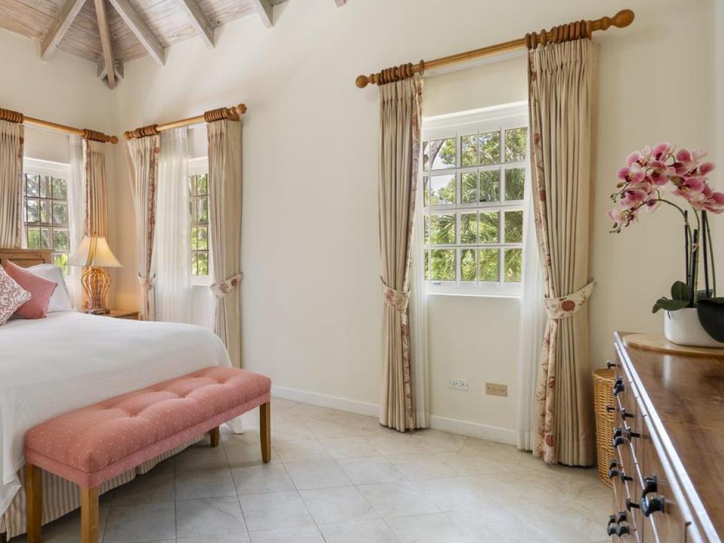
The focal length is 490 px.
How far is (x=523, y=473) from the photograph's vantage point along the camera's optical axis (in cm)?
291

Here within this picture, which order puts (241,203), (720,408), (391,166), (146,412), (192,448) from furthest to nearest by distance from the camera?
(241,203) > (391,166) > (192,448) > (146,412) > (720,408)

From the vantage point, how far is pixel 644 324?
121 inches

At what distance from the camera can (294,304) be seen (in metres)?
3.91

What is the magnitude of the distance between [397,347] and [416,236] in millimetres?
756

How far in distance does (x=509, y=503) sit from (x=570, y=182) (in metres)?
1.71

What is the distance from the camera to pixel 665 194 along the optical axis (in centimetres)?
291

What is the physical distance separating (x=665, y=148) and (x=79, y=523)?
2.66 m

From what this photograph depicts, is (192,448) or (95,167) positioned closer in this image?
(192,448)

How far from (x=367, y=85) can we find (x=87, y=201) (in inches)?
111

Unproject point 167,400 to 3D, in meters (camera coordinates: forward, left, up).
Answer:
(2.07, 0.88, -0.58)

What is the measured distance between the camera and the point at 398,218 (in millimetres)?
3415

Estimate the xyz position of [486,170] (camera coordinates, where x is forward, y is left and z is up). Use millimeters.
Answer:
(3418, -746, 651)

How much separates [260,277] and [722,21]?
120 inches

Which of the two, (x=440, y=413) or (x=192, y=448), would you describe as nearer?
(x=192, y=448)

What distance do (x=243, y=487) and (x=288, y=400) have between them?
1537mm

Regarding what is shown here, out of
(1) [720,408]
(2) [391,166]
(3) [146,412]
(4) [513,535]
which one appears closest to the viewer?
(1) [720,408]

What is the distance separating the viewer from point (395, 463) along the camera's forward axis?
288cm

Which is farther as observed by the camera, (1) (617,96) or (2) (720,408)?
(1) (617,96)

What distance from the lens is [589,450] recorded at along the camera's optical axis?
3.02 m

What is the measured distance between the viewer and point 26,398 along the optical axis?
1.67m

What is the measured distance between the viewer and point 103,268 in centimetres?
437

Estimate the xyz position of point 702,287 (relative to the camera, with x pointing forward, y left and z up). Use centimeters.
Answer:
(288, -161, -8)
